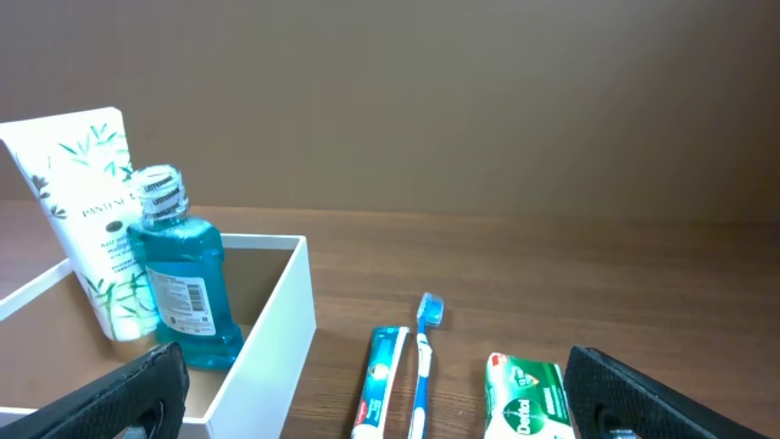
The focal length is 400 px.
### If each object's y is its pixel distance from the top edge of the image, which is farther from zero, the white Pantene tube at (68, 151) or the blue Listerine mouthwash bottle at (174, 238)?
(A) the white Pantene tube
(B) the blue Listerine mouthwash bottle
B

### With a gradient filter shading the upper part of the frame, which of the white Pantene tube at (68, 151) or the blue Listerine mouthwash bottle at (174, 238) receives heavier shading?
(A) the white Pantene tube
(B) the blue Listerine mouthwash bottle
A

